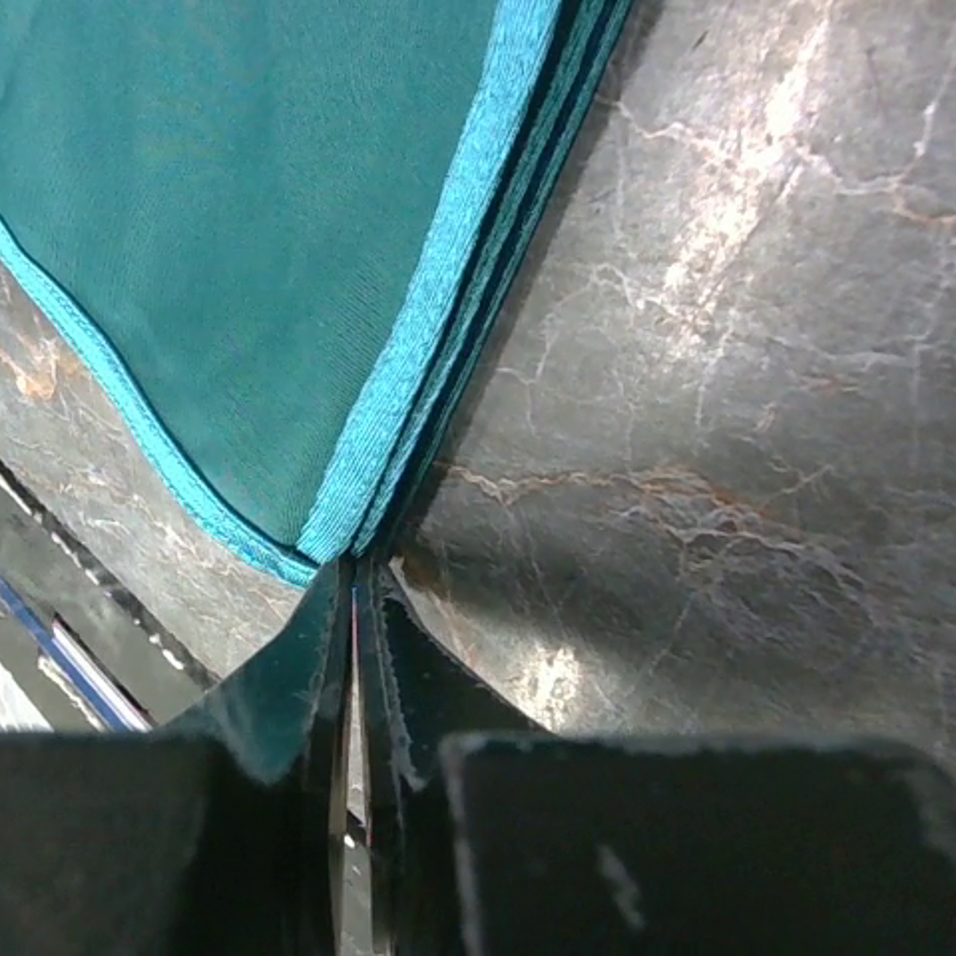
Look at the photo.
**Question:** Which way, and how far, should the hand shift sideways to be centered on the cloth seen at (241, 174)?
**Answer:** Left 1.9 centimeters.

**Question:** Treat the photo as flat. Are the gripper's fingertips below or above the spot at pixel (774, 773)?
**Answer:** Above.

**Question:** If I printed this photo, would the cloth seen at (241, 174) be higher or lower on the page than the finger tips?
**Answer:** Higher.

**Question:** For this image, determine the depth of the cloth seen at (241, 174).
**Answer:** 14.2 centimeters.

